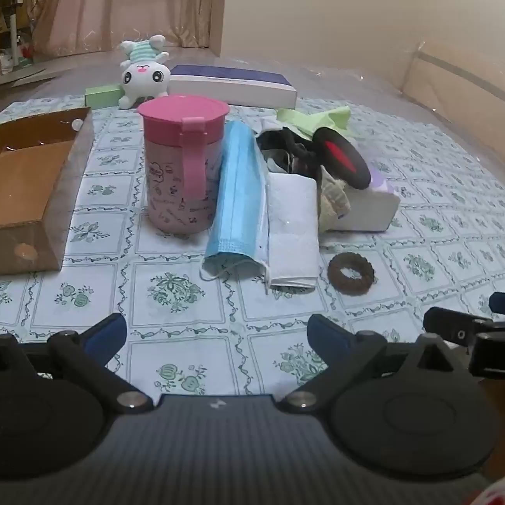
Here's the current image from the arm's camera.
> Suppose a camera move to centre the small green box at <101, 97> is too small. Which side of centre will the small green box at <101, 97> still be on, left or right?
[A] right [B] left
B
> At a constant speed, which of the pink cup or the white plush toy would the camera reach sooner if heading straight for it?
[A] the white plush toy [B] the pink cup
B
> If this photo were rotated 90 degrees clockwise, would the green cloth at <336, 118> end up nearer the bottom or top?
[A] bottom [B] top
A
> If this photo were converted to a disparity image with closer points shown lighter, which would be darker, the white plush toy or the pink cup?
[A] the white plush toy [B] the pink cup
A
